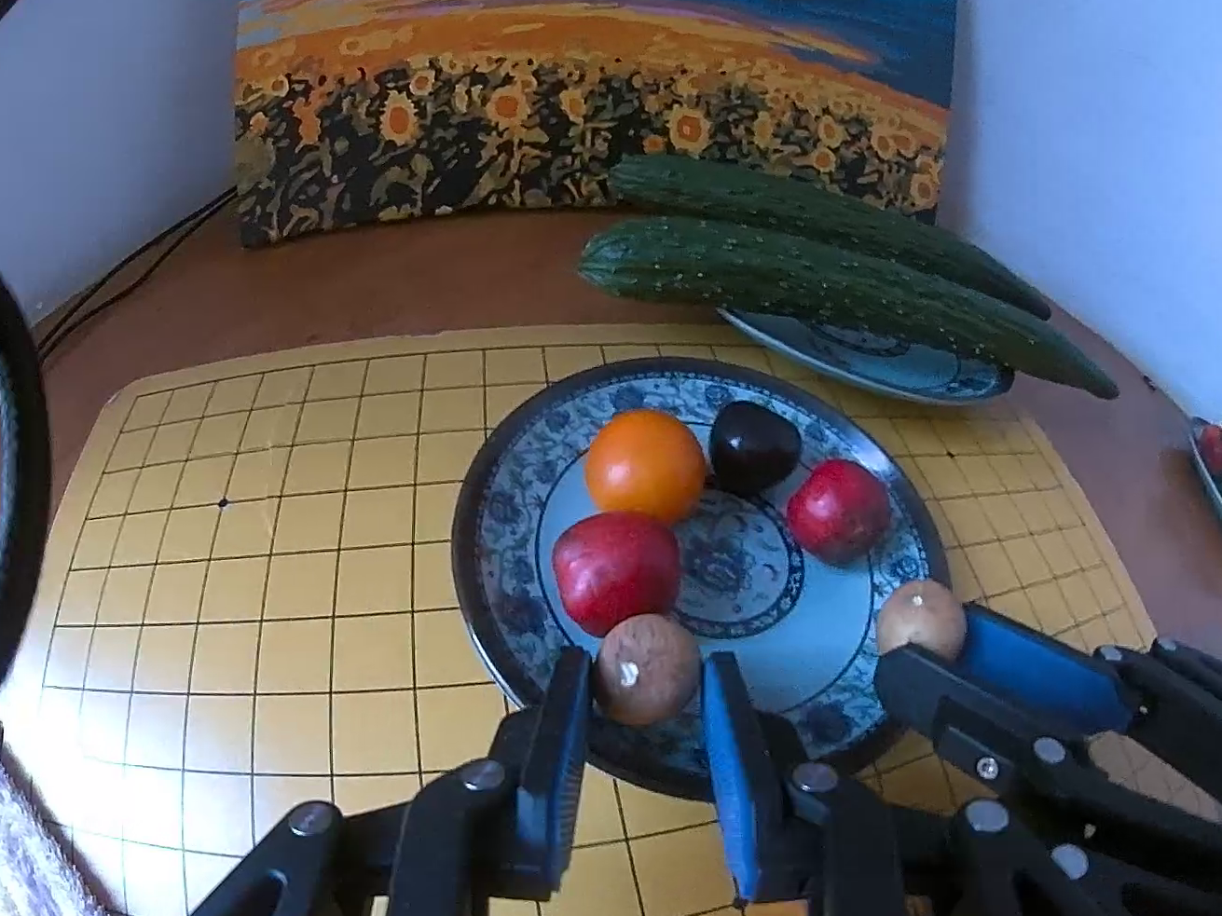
- Suppose a haze effect is added that grows stronger toward the top of the picture; which of the dark plum near 754,448 or the small brown round fruit near 642,663 looks hazier?
- the dark plum
- In a y-up frame laid over the photo, is the y component of the offset vector from the small brown round fruit near 642,663 toward the dark plum near 754,448 positive or negative?
- positive
